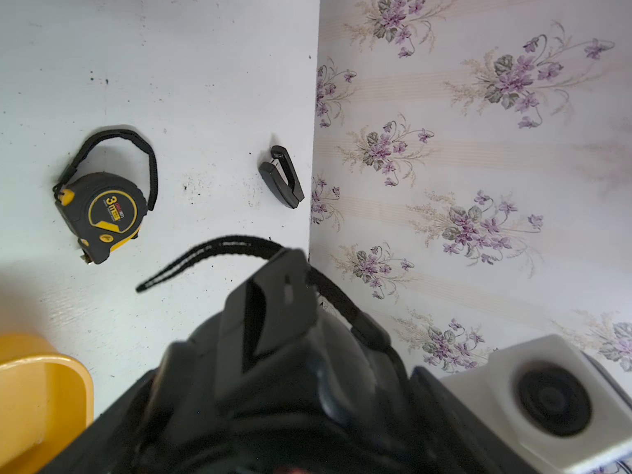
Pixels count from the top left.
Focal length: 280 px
What advance is still needed to bring the fingertips level with the yellow-black tape measure at (x=101, y=205)?
=> About 15.7 cm.
Relative to where the hand is now, is the yellow-black tape measure at (x=101, y=205) left or right?
=> Left.
